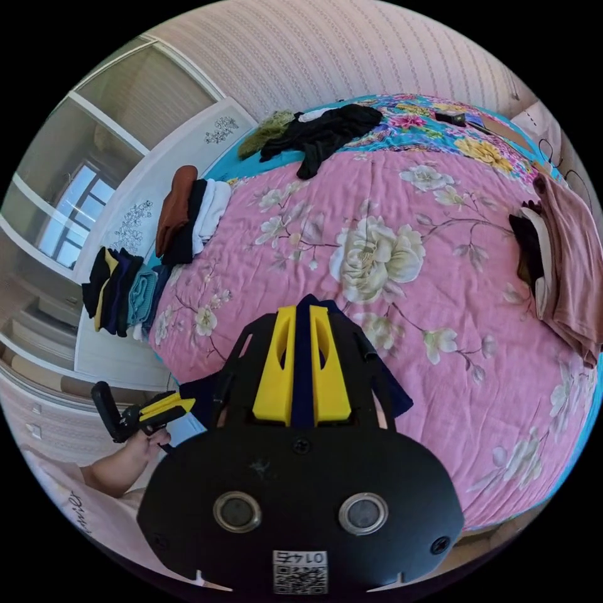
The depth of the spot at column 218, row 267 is 16.0 inches.
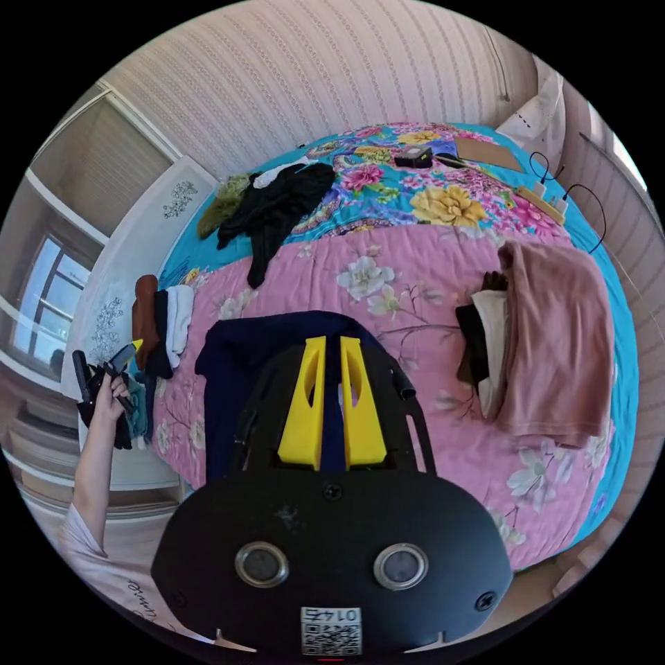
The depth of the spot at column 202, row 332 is 20.2 inches.
